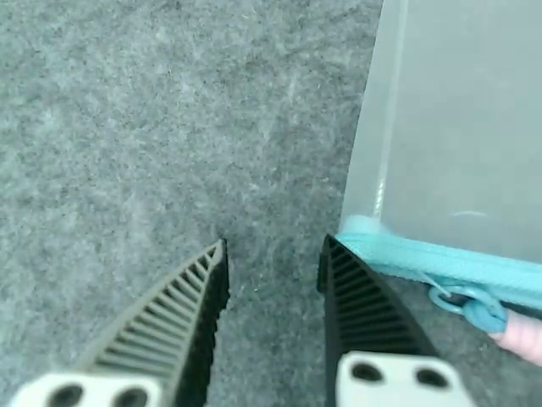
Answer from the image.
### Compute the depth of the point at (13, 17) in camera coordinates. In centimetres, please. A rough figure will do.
19

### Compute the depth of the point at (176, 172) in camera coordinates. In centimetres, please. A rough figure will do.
17

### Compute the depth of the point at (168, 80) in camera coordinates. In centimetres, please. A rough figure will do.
18

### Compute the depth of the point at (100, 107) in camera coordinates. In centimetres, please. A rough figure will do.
18

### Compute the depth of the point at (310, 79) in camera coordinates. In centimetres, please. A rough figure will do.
18

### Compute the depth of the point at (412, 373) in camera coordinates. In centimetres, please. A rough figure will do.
8

